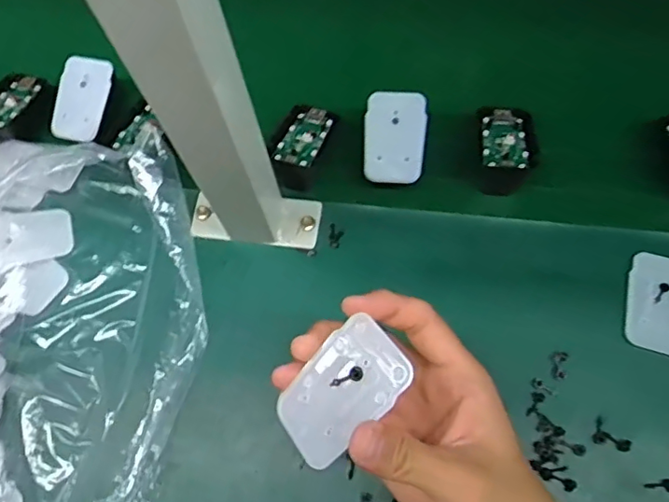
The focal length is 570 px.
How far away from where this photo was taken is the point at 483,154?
1.448ft

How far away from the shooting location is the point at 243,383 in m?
0.413

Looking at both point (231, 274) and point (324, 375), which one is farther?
point (231, 274)

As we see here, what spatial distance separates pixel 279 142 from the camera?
0.452 m

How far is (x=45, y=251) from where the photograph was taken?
17.44 inches

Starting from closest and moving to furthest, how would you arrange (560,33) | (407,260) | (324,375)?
(324,375) → (407,260) → (560,33)

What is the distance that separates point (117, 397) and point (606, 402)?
0.333 meters

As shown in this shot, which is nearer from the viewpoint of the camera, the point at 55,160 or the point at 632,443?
the point at 632,443

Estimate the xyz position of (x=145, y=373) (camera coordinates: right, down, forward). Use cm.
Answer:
(-13.4, 8.7, 40.2)

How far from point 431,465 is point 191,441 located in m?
0.205

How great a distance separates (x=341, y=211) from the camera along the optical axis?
0.448 m

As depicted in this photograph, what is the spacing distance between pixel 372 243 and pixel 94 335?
0.221m

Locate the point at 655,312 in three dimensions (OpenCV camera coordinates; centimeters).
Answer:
(22.5, 4.3, 41.4)

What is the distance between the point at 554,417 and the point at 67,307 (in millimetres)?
359

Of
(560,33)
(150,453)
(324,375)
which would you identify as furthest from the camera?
(560,33)

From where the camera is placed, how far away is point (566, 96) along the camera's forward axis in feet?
1.816

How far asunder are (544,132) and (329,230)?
0.254 metres

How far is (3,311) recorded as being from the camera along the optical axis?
0.405 metres

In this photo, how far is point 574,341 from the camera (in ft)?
1.335

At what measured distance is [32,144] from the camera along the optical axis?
46.6 cm

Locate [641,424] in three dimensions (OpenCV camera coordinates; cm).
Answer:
(20.8, 11.7, 39.9)

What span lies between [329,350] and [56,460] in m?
0.242

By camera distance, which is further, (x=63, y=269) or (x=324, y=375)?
(x=63, y=269)
